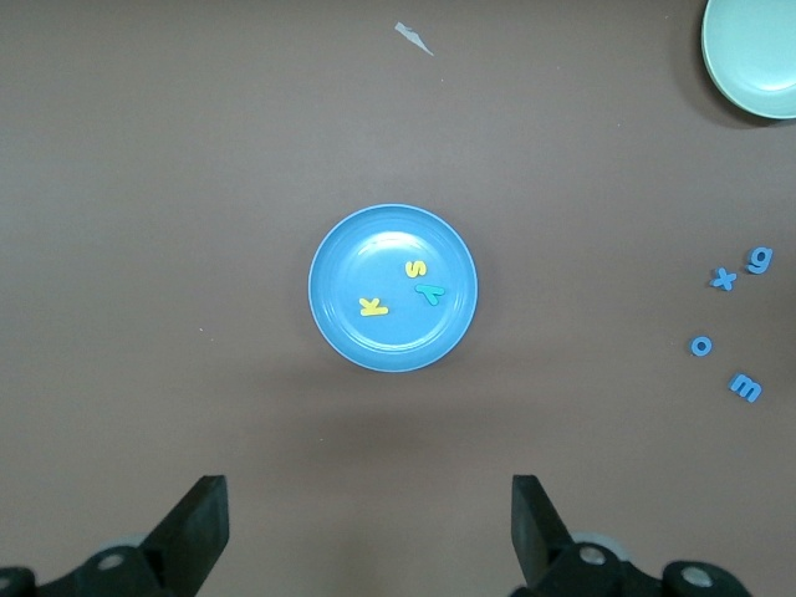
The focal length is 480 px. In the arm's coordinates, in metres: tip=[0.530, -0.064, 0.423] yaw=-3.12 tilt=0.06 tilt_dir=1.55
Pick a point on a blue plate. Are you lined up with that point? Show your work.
Blue plate: pixel (372, 241)
Where the gripper would land: (394, 305)
Gap right in the image: about -0.024 m
Gap up in the image: about 0.077 m
Image right, in the arm's axes = (cos(yaw), sin(yaw)) = (cos(-3.12), sin(-3.12)) = (-1.000, -0.022)
Image up, in the arm's axes = (-sin(yaw), cos(yaw)) = (0.022, -1.000)
Move = gap right * image right + gap up * image up = -0.024 * (-1.000, -0.022) + 0.077 * (0.022, -1.000) = (0.026, -0.076) m
Target = tip + move = (0.530, -0.064) + (0.026, -0.076) = (0.556, -0.140) m
Distance to move = sqrt(0.026^2 + (-0.076)^2) = 0.080 m
Lined up (within 0.02 m)? 0.080 >= 0.02, so no
